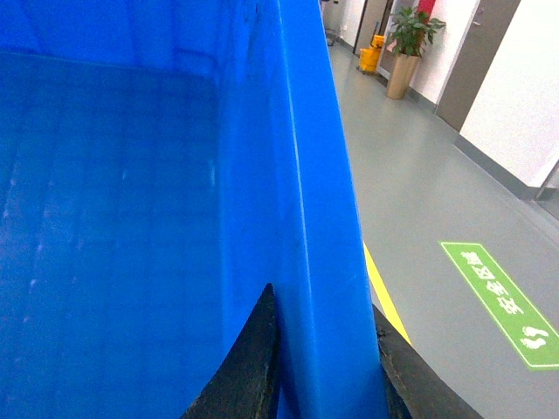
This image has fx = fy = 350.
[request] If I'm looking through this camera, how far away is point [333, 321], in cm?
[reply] 7.2
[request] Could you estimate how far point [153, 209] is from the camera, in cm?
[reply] 23.4
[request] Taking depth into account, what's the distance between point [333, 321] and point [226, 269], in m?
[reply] 0.169
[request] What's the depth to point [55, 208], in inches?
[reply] 8.8
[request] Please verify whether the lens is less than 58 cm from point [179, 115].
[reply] Yes
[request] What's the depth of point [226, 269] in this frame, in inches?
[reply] 9.2
